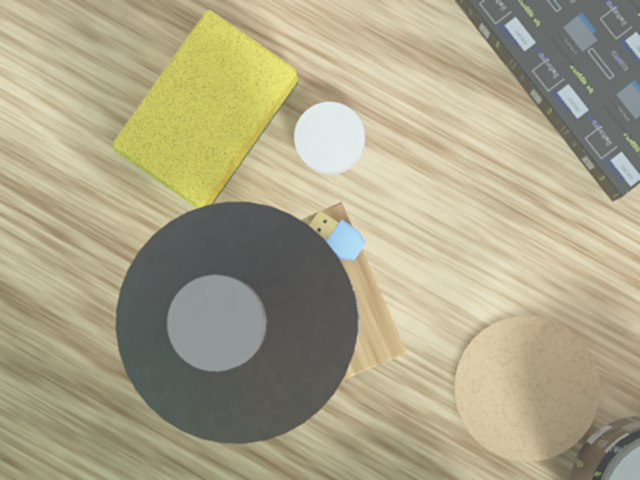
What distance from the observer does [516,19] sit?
0.93m

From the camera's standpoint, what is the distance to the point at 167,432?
965 mm

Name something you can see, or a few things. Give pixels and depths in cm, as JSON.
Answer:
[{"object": "plug", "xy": [339, 236], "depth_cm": 78.5}, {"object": "sponge", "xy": [206, 111], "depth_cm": 93.7}]

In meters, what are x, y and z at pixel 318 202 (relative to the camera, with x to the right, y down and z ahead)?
(-0.001, -0.024, 0.969)

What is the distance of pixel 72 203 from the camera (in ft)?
3.19

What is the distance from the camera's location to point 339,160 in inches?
37.43

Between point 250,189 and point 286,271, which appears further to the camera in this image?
point 250,189

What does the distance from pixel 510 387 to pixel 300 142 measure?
199mm

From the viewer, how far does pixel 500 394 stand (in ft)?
3.13

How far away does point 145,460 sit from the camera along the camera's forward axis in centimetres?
96.4

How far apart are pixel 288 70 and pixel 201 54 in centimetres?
5.4

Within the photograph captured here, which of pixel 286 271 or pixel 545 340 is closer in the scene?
pixel 286 271

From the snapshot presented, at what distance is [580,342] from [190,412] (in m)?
0.46

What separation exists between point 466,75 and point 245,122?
0.476 feet

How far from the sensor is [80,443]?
96.6 cm

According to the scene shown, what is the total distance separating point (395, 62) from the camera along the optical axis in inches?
38.26

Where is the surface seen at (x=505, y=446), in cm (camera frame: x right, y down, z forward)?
(11.5, 12.8, 95.4)
